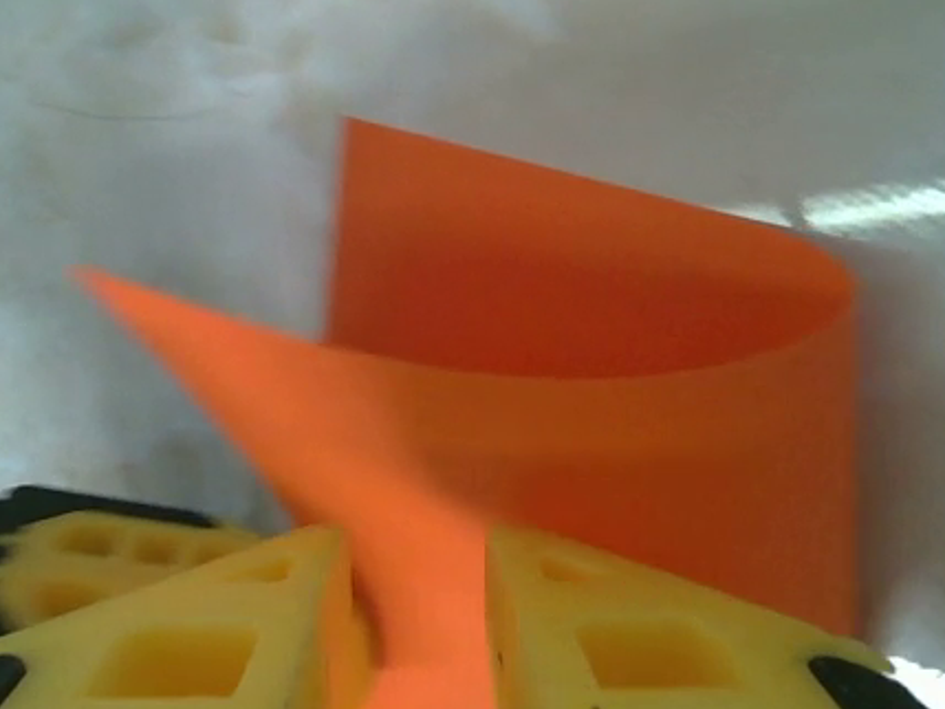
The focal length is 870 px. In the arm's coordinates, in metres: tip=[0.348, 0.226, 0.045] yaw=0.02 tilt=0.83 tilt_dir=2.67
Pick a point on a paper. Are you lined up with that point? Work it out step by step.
Paper: at (635, 364)
Spot straight below the gripper: (599, 476)
Error right in the picture ~ 0.005 m
Error up in the picture ~ 0.017 m
Picture right, in the arm's axes = (cos(yaw), sin(yaw)) = (cos(0.02), sin(0.02)) = (1.000, 0.020)
Picture up, in the arm's axes = (-sin(yaw), cos(yaw)) = (-0.020, 1.000)
Move = error right * picture right + error up * picture up = 0.005 * (1.000, 0.020) + 0.017 * (-0.020, 1.000) = (0.005, 0.017) m
Goal = tip + move = (0.348, 0.226) + (0.005, 0.017) = (0.353, 0.243) m
Length of the move = sqrt(0.005**2 + 0.017**2) = 0.018 m
Lined up (within 0.02 m)? 0.018 < 0.02, so yes
